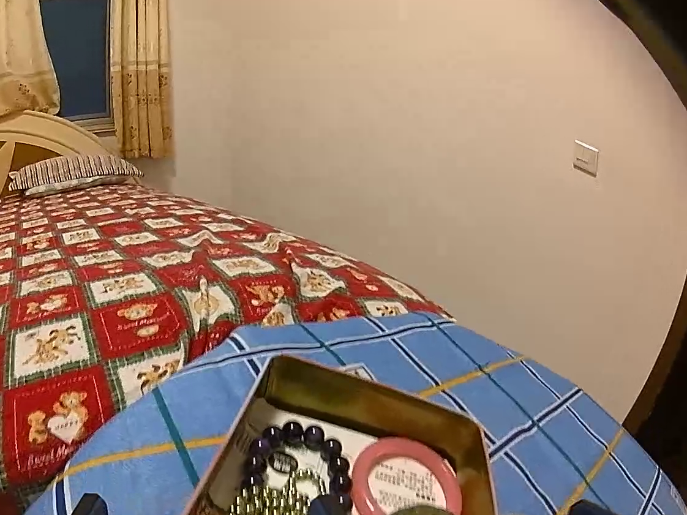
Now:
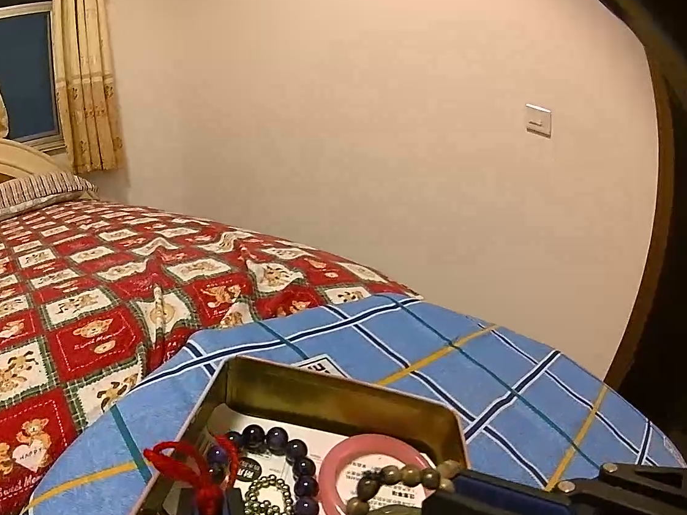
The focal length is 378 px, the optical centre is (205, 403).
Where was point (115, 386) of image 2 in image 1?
[156, 369]
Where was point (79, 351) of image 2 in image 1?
[122, 331]
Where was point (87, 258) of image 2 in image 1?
[132, 242]
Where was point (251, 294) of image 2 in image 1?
[295, 297]
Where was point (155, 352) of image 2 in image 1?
[198, 341]
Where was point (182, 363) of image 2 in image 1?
[226, 355]
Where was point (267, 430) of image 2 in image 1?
[305, 427]
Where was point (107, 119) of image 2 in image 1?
[159, 107]
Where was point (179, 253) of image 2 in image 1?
[224, 248]
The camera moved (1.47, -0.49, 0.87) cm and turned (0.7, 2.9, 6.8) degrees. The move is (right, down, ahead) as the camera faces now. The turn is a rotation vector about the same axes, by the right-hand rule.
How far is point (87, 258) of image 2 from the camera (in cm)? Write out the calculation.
In image 1: (132, 242)
Lens distortion: too large to triangulate
Depth: about 65.1 cm
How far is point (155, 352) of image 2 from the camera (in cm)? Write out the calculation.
In image 1: (198, 341)
Lens distortion: small
Corrected for the turn = (198, 341) rotated by (-0.7, -2.9, -6.8) degrees = (172, 348)
Parallax in x = 172 - 155 = 17 px
Pixels from centre = 172 - 205 = -33 px
Depth = (focal length * move right - pixels from centre * move ahead) / parallax = (378 * 1.47 - (-33) * 0.87) / 17 = (555.66 - (-28.71)) / 17 = 584.37 / 17 = 34.4 cm
